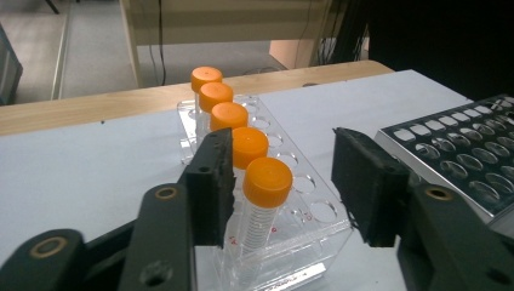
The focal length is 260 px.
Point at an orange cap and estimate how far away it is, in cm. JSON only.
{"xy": [268, 176], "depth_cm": 9.5}
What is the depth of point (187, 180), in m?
0.076
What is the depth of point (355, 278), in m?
0.206
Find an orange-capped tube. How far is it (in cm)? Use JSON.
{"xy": [229, 113], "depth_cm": 14.3}
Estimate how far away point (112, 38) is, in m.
2.229
